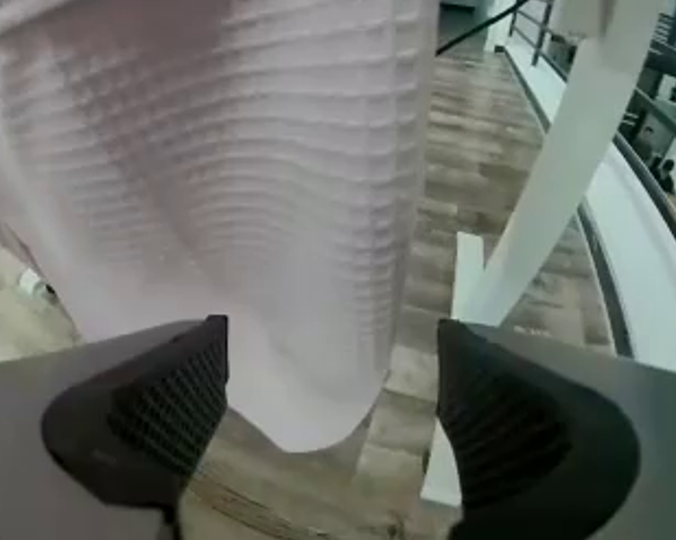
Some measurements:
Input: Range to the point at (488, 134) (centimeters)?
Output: 128.1 centimeters
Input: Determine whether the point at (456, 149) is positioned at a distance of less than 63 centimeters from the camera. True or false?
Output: false
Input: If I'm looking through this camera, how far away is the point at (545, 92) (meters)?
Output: 1.502 meters
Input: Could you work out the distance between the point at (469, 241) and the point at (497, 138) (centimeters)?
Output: 65.9 centimeters
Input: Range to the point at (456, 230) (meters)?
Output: 0.933 meters
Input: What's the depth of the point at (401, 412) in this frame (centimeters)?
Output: 64.0 centimeters
